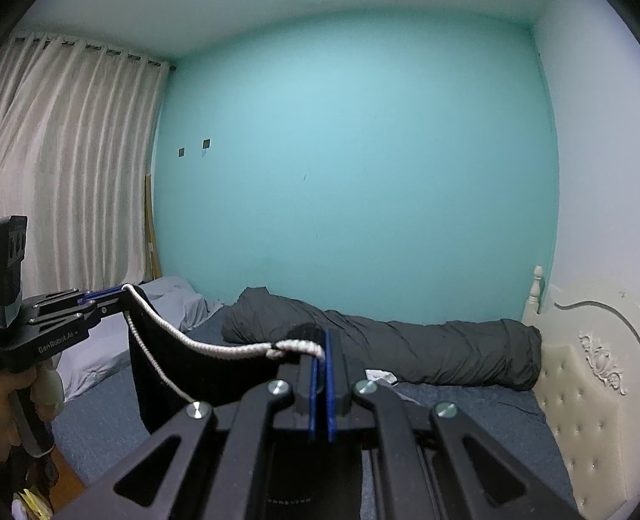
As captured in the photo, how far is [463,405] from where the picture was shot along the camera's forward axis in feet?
2.928

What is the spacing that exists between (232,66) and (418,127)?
143.1 cm

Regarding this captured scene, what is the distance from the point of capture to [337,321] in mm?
1377

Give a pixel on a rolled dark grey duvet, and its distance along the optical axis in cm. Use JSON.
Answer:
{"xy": [405, 348], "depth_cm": 117.0}

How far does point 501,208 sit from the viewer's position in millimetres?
1114

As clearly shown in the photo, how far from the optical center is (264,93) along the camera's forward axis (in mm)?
1430

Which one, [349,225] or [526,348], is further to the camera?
[349,225]

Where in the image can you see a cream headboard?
[586, 386]

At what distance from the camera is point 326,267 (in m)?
1.499

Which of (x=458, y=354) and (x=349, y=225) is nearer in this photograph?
(x=458, y=354)

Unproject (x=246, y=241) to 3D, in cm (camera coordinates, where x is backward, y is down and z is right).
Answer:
(-164.6, -12.3, -48.2)

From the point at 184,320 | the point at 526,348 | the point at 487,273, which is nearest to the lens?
the point at 526,348

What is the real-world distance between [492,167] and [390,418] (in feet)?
4.811

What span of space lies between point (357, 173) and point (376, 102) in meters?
0.437

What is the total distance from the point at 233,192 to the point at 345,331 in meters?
1.125

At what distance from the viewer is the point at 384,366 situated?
1.140 meters

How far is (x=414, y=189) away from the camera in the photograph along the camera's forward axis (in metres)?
1.263

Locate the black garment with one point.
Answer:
[173,373]

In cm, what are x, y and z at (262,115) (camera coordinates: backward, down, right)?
(-146.0, -93.3, -36.9)

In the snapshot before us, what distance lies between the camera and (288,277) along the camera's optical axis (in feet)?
5.205
